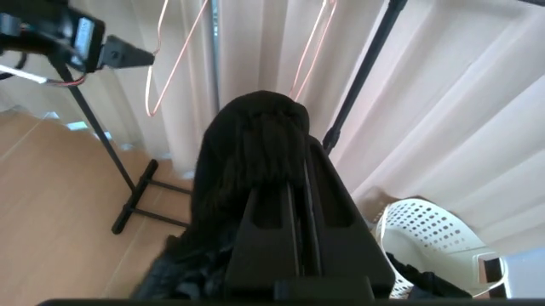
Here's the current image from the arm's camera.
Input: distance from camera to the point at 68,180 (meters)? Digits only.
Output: 1.37
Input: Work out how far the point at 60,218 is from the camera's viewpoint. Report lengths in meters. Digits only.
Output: 1.26
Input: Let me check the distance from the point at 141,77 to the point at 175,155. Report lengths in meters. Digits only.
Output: 0.41
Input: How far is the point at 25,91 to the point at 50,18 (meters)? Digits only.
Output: 1.54
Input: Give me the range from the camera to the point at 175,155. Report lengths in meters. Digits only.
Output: 1.31
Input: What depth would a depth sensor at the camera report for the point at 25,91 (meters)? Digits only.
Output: 1.38
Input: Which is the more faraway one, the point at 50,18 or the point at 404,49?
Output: point at 404,49
